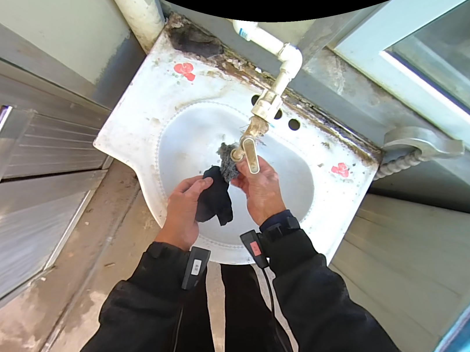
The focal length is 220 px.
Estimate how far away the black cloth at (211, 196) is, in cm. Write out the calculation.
Endpoints: (213, 165), (205, 221)
Actual span ≈ 12.4 cm
Span in the image = √((213 - 205)² + (221 - 165)²) = 57 px
Depth = focal length · actual span / span in the image = 220 · 12.4 / 57 = 47.9 cm
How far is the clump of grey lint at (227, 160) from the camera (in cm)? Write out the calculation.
Endpoints: (225, 143), (228, 182)
Actual span ≈ 8.0 cm
Span in the image = √((228 - 225)² + (182 - 143)²) = 39 px
Depth = focal length · actual span / span in the image = 220 · 8.0 / 39 = 45.1 cm
